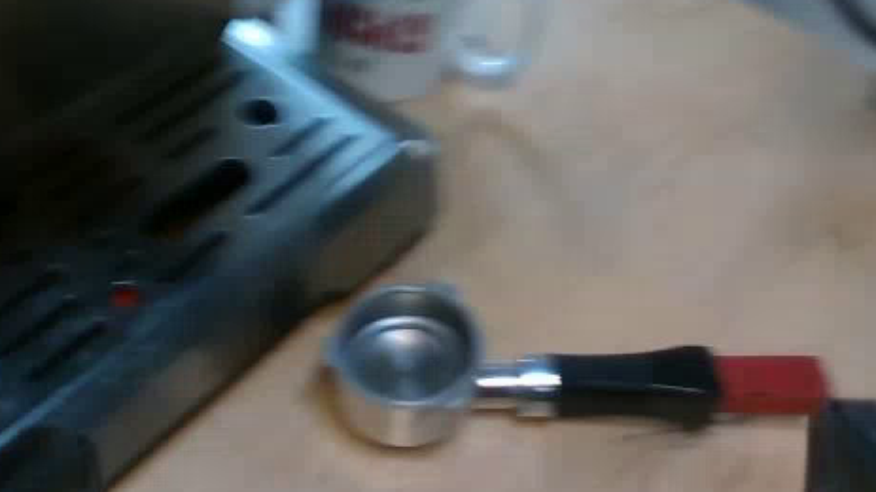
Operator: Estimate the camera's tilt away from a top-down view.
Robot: ~45 deg
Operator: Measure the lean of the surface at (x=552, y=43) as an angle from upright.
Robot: ~90 deg
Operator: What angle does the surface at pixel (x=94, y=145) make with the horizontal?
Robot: ~1 deg
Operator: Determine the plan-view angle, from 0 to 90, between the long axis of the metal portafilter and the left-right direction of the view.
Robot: ~2 deg
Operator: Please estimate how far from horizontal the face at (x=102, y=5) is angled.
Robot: ~89 deg
